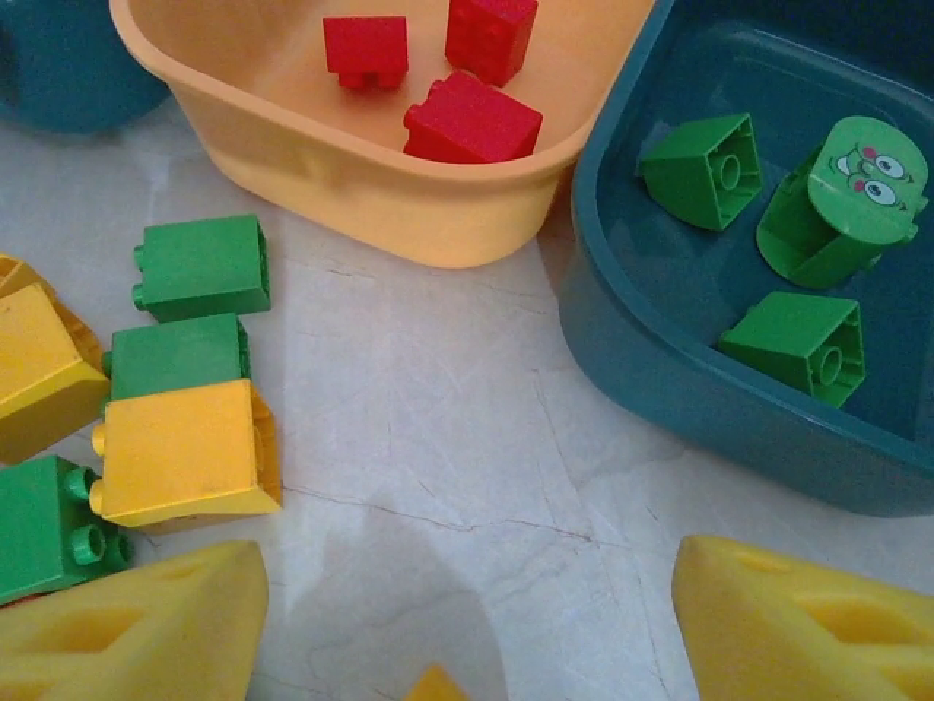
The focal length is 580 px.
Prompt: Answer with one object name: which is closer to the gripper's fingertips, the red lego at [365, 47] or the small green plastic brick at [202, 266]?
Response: The small green plastic brick.

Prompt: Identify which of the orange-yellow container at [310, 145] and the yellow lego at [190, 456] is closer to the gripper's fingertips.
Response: The yellow lego.

